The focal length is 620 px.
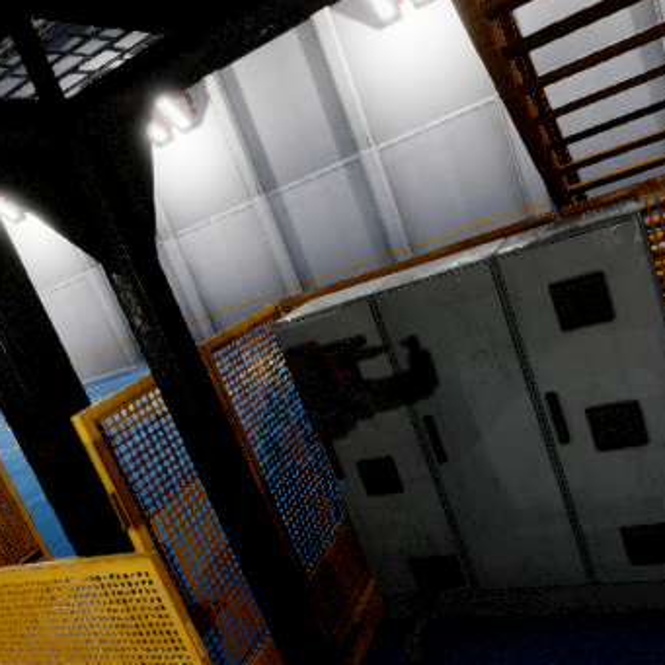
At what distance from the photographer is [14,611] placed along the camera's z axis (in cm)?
361

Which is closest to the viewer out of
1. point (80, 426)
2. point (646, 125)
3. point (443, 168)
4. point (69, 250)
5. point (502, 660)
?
point (80, 426)

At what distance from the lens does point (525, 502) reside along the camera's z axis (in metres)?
3.51

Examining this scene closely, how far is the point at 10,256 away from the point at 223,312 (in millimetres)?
18003

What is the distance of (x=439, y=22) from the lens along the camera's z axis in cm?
1684

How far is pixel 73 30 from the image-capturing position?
1601cm

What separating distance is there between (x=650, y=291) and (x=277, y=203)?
18.1 meters

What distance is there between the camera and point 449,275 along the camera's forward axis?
3.29 meters

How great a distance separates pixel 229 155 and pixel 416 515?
18.3 meters

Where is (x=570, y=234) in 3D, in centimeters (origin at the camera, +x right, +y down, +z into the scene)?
(114, -46, 302)

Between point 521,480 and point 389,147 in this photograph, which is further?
point 389,147

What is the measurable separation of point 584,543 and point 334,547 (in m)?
1.74

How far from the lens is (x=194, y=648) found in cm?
302

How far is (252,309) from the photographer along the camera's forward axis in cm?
2188

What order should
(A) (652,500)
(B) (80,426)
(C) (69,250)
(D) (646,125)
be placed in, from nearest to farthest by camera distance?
(B) (80,426)
(A) (652,500)
(D) (646,125)
(C) (69,250)

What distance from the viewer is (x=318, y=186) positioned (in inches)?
769

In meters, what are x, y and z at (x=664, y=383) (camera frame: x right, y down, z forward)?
(1.62, 0.25, 3.03)

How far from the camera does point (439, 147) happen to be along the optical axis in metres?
17.8

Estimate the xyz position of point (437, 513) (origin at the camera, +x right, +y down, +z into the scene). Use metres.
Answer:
(0.65, 1.12, 3.76)

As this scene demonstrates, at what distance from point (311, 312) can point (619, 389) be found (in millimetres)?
1723

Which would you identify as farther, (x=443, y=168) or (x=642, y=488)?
(x=443, y=168)

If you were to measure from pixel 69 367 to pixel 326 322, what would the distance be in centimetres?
219

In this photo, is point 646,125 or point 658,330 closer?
point 658,330
